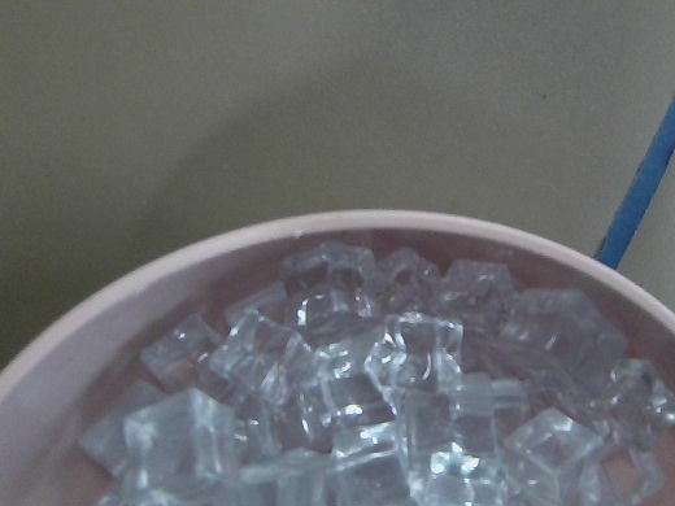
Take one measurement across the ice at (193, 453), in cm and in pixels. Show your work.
Real span ≈ 2.8 cm
Opposite edges: (127, 451), (239, 456)
Apparent span = √((239 - 127)² + (456 - 451)²) = 112 px
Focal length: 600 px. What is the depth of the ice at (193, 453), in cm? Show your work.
Depth = focal length × real span / apparent span = 600 × 2.8 / 112 = 15.0 cm
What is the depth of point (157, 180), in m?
0.208
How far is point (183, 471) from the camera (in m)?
0.148
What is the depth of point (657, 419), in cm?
16.0
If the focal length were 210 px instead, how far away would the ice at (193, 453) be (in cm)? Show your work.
Depth = focal length × real span / apparent span = 210 × 2.8 / 112 = 5.2 cm
